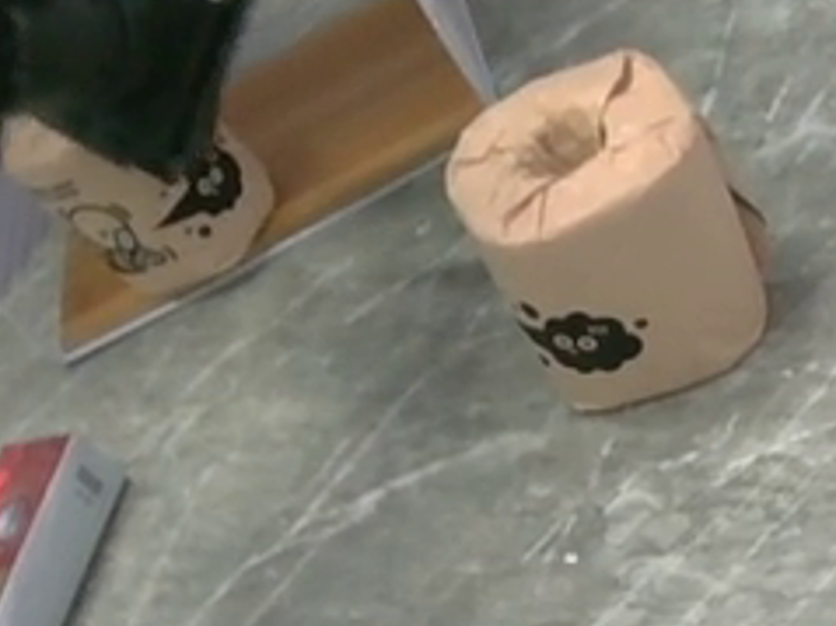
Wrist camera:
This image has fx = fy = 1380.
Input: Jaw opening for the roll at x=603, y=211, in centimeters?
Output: 10 cm
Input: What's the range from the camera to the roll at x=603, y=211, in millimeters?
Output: 524 mm
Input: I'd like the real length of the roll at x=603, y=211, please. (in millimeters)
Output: 144 mm
